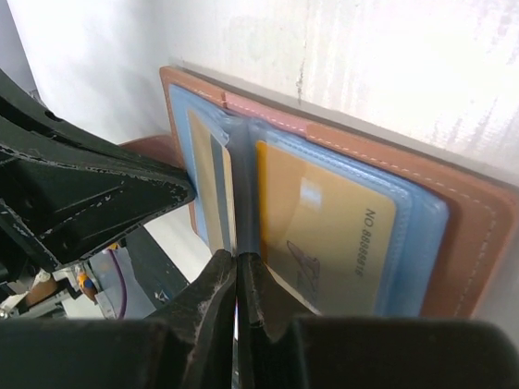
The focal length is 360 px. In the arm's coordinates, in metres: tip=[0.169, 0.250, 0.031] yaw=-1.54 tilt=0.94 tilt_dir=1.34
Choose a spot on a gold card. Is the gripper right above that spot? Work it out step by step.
Gold card: pixel (327, 224)
Spot straight below the gripper: (261, 243)
Error right in the picture: about 0.030 m
Error up in the picture: about 0.030 m
Picture right, in the arm's axes = (cos(yaw), sin(yaw)) = (cos(-1.54), sin(-1.54)) = (0.031, -1.000)
Picture up, in the arm's axes = (-sin(yaw), cos(yaw)) = (1.000, 0.031)
Move = error right * picture right + error up * picture up = 0.030 * (0.031, -1.000) + 0.030 * (1.000, 0.031) = (0.031, -0.029) m
New position = tip + move = (0.169, 0.250) + (0.031, -0.029) = (0.200, 0.221) m
Distance to move = sqrt(0.031^2 + (-0.029)^2) = 0.042 m
Lined up (within 0.02 m)? 0.042 >= 0.02, so no
